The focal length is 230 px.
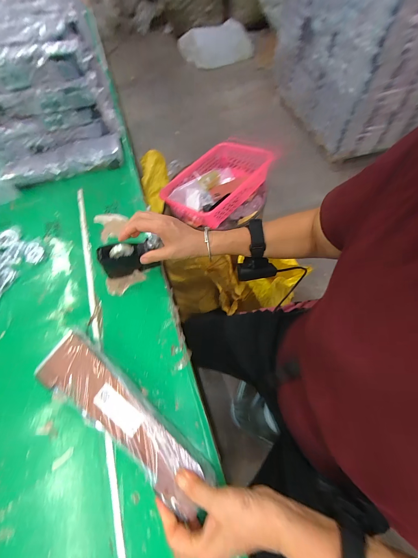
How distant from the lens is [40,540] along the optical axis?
1.042 ft

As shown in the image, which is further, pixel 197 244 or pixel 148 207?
pixel 148 207

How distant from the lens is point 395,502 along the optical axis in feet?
0.661

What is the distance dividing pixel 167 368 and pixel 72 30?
2.565ft

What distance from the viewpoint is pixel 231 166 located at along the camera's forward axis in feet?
2.888

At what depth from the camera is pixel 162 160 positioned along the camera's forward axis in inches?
41.80

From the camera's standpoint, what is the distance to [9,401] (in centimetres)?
40.4

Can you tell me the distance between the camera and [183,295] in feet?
3.096

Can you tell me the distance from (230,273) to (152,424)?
1.862 ft

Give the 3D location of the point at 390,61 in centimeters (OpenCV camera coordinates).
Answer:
(71.6, -85.8, 91.7)

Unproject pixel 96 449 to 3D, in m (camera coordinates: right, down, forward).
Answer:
(-0.181, 0.273, 0.372)

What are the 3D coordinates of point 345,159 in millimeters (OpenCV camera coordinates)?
(765, -665, 1295)

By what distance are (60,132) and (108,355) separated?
1.892ft

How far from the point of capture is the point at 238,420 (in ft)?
2.799

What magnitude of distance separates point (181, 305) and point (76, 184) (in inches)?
22.09

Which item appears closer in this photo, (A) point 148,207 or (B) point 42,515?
(B) point 42,515

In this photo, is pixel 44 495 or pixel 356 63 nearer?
pixel 44 495

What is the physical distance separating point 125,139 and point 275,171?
888 mm

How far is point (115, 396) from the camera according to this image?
0.349 metres

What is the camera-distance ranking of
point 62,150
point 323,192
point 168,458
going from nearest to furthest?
1. point 168,458
2. point 62,150
3. point 323,192

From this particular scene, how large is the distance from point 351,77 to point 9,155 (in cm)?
138.1

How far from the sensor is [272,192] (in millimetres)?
1342

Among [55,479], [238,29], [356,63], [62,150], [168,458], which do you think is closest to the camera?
[168,458]
